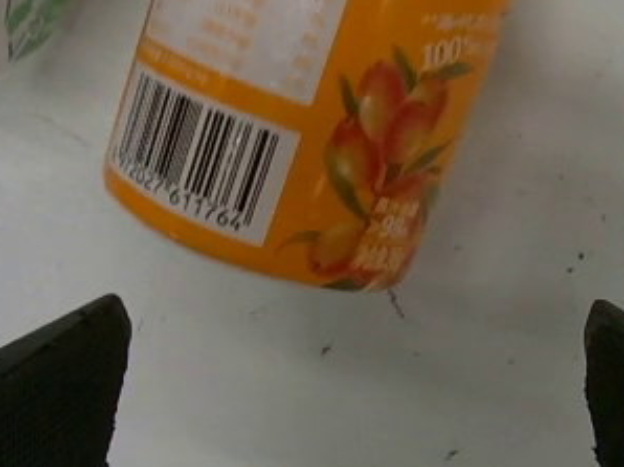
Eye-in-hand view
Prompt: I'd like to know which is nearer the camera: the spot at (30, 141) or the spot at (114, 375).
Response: the spot at (114, 375)

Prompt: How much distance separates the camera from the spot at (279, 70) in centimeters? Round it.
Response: 13 cm

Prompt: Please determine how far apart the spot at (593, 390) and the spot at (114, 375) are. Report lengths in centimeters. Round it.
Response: 8 cm

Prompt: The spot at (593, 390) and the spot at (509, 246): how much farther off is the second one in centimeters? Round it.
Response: 7 cm

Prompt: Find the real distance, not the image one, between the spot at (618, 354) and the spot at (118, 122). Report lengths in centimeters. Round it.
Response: 9 cm

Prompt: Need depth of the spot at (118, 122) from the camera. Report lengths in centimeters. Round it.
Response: 15 cm

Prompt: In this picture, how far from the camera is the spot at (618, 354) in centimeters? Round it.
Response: 12 cm

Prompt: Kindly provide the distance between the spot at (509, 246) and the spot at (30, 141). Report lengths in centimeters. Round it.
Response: 13 cm

